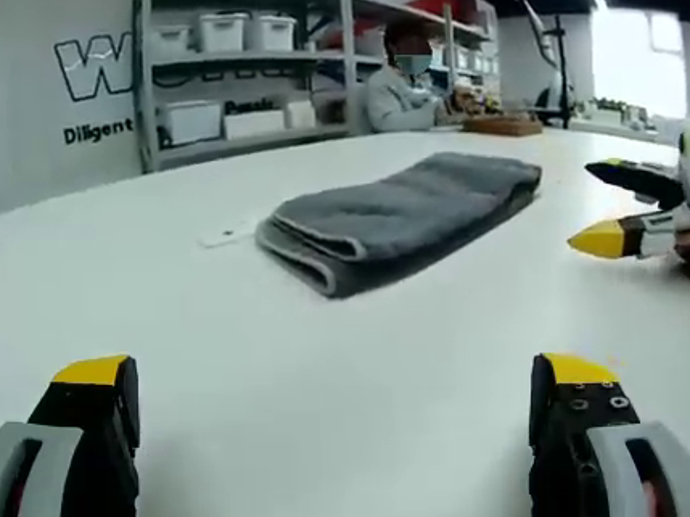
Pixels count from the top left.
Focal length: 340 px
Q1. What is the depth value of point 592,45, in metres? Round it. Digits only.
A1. 3.64

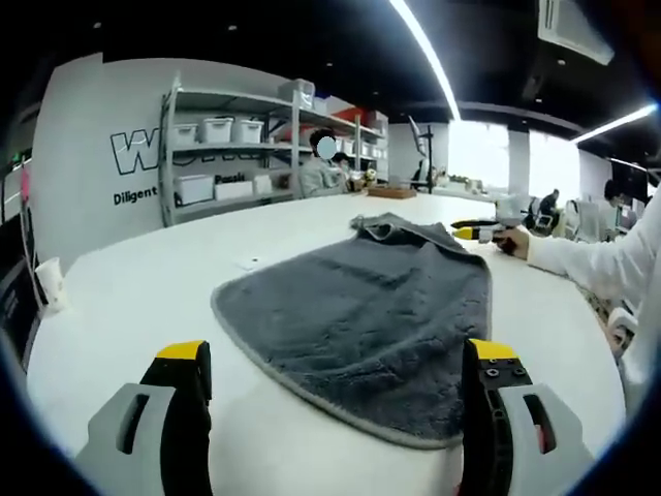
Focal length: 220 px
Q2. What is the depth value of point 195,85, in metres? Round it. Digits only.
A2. 1.67

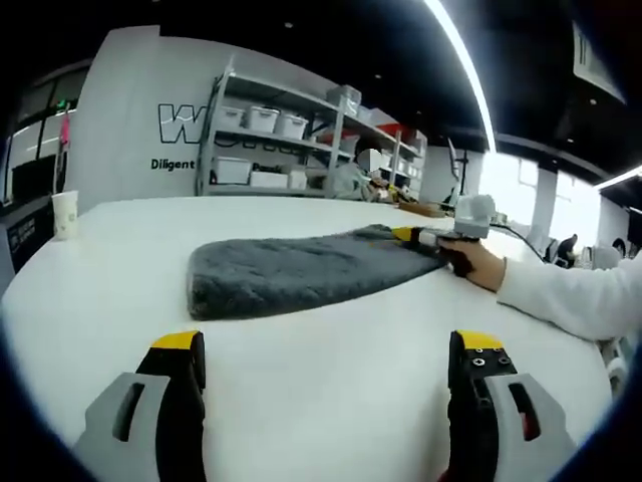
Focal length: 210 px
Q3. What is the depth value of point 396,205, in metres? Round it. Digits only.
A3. 1.53

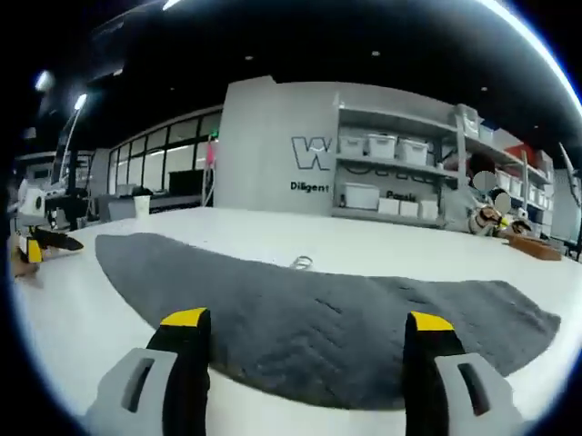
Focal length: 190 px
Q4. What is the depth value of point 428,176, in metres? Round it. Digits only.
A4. 2.19

